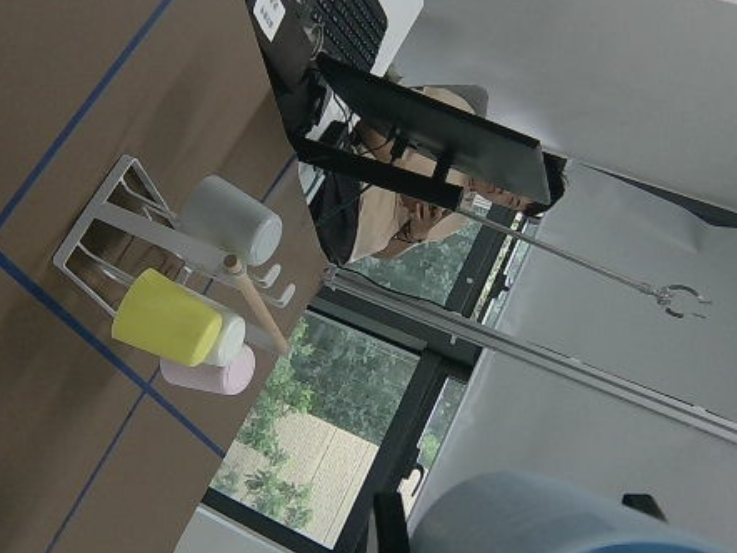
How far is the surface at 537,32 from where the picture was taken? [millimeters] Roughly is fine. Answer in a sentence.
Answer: It's roughly 2498 millimetres from the lens.
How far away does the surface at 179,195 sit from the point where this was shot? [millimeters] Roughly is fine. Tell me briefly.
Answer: 895 millimetres or so.
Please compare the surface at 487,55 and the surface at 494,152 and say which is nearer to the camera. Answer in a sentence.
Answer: The surface at 494,152 is closest.
